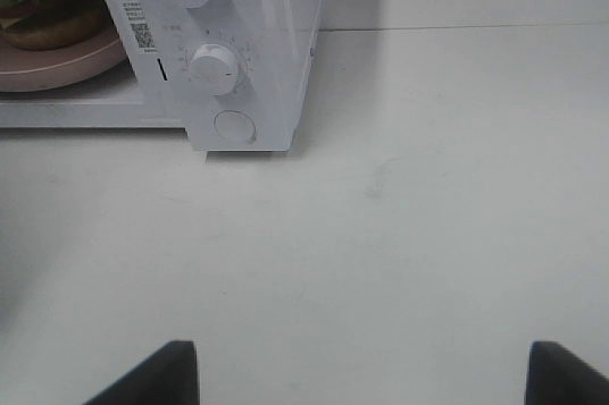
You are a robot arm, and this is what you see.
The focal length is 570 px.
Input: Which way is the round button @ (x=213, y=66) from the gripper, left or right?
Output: From what I can see, left.
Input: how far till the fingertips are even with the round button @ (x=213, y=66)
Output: It's 36.3 cm.
